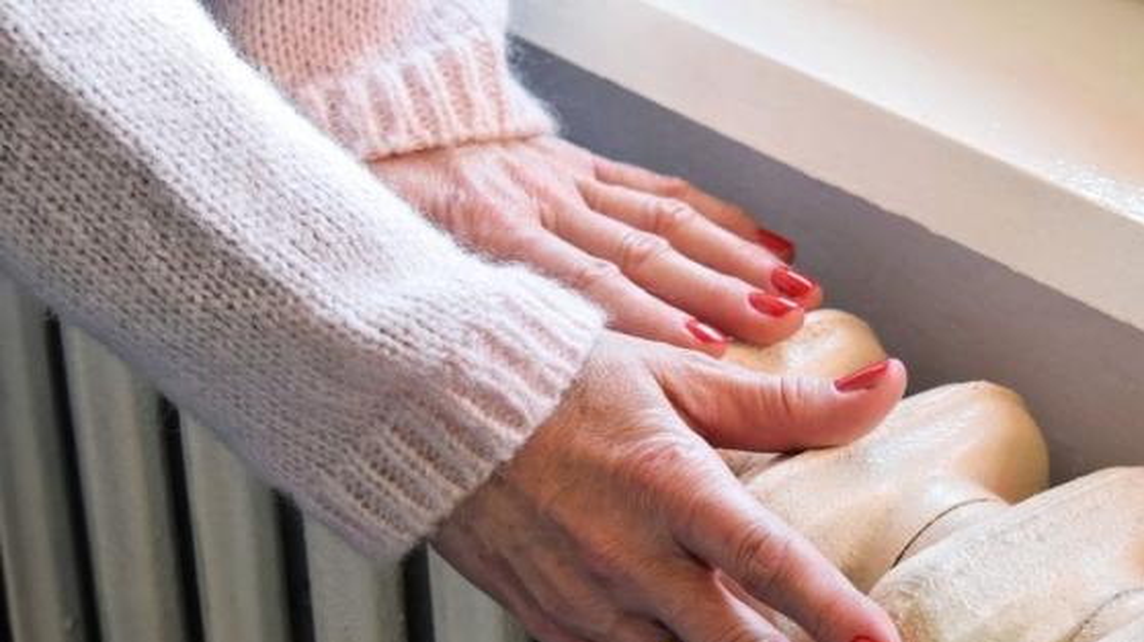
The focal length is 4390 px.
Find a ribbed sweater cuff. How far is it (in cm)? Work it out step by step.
Pixel: (462, 417)
Endpoints: (347, 538), (577, 296)
Size in the image = √((577 - 347)² + (538 - 296)²) = 334 px
Physical size ≈ 10.8 cm
Depth = focal length · physical size / size in the image = 4390 · 10.8 / 334 = 142.0 cm
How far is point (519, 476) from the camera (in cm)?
143.4
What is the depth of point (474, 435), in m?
1.424
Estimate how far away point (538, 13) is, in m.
1.721
